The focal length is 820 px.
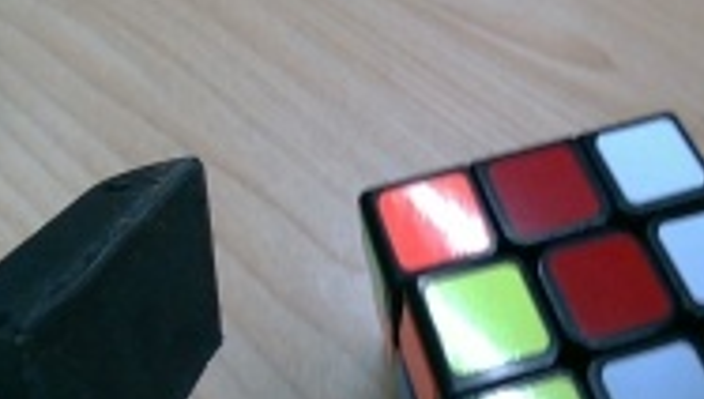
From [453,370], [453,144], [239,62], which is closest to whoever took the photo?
[453,370]

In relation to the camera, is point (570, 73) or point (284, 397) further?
point (570, 73)

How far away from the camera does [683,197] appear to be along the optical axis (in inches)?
4.84

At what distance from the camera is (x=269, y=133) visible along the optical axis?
8.30 inches

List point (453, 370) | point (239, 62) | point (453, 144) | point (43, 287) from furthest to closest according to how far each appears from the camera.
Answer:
point (239, 62) → point (453, 144) → point (453, 370) → point (43, 287)

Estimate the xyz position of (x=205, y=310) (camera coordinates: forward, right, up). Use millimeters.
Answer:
(100, -17, -13)

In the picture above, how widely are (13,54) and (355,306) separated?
121mm

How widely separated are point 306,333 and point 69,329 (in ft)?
0.35

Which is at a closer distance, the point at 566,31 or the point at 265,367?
the point at 265,367

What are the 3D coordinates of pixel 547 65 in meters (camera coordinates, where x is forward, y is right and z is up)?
(0.221, 0.054, 0.037)

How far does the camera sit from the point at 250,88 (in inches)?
8.67

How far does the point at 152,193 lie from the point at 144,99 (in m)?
0.14

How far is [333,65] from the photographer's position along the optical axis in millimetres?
224

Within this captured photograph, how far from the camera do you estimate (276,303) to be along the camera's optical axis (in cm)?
18.2

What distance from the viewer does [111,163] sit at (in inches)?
8.18

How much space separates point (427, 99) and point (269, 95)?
0.04 metres

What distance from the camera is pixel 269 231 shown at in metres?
0.19

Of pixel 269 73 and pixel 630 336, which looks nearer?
pixel 630 336

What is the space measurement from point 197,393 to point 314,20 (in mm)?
111

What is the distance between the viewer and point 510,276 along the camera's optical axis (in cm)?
11.7

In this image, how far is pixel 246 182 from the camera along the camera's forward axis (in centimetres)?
20.2

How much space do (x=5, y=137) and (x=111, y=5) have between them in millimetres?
51

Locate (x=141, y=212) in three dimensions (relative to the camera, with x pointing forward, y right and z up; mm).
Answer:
(87, -21, -1)
